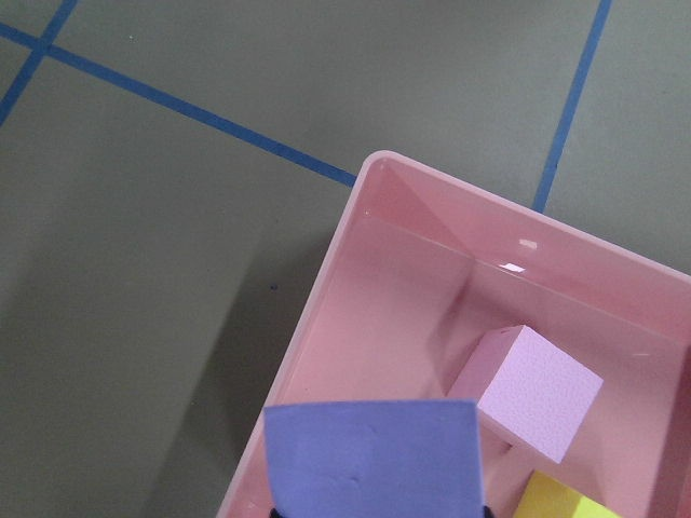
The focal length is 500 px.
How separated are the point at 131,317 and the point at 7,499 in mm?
142

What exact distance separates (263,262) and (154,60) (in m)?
0.181

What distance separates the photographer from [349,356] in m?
0.366

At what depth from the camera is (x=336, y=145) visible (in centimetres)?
39.3

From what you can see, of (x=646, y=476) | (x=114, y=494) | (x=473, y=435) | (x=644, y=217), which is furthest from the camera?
(x=644, y=217)

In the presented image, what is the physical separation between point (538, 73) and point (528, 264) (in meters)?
0.172

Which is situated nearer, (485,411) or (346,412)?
(346,412)

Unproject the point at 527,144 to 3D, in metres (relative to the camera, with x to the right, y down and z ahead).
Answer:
(0.148, -0.096, 0.408)

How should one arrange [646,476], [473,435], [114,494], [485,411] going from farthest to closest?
[646,476], [114,494], [485,411], [473,435]

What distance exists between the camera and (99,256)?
0.363m

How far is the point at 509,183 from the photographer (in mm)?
402

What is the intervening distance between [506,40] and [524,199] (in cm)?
13.8

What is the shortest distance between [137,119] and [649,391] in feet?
1.454

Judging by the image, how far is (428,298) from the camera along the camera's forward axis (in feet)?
1.240

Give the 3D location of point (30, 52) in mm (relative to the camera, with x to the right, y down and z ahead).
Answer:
(-241, -160, 381)

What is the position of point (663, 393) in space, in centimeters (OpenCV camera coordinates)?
(24.5, 10.2, 38.4)

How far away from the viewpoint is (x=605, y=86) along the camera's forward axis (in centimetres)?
42.3

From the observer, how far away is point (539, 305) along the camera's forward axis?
385 mm

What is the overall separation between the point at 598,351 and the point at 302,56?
0.327m

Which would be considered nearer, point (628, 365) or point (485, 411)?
point (485, 411)

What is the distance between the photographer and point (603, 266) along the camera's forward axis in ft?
1.042

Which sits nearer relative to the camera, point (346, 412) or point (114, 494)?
point (346, 412)

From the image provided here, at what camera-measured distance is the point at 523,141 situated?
40.8 centimetres
